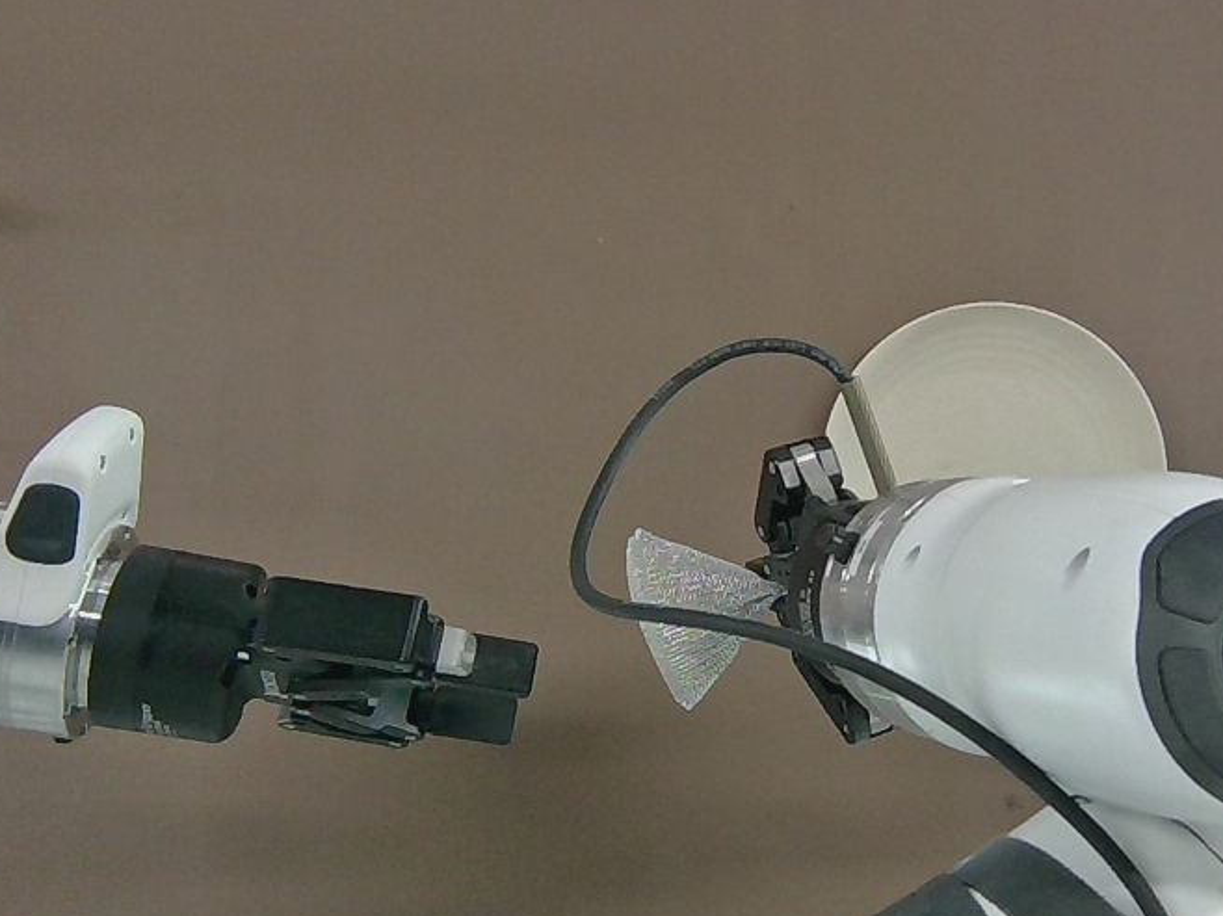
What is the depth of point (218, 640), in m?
0.490
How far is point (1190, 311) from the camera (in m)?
0.876
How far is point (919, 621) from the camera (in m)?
0.364
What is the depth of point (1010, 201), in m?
0.880
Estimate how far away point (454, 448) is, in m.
0.863
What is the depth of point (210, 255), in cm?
87.5
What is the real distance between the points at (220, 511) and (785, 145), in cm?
45.6
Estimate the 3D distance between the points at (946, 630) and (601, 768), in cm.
54.7
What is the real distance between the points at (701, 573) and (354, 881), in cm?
41.8
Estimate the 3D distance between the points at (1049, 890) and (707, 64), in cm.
70.0
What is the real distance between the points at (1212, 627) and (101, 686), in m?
0.411
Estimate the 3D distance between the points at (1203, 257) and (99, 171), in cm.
76.6
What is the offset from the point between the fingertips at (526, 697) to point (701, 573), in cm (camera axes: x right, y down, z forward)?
7.4, -5.2, 2.0
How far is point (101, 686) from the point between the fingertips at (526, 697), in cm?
16.3
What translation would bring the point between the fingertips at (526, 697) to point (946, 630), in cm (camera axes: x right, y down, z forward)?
15.3, -5.3, -20.9
